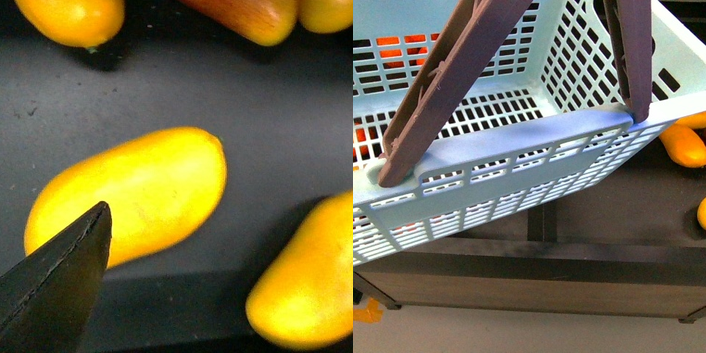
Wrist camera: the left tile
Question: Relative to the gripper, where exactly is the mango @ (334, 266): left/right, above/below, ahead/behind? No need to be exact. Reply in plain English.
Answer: To land the fingertips on the mango @ (334, 266), translate the gripper 48 mm right, 95 mm down and 64 mm forward.

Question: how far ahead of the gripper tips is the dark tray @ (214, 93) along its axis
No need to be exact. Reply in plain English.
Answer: Along the gripper's pointing direction, the dark tray @ (214, 93) lies ahead of the fingertips by 159 mm.

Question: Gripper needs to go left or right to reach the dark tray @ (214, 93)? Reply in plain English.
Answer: The side of the gripper that the dark tray @ (214, 93) is on is the left.

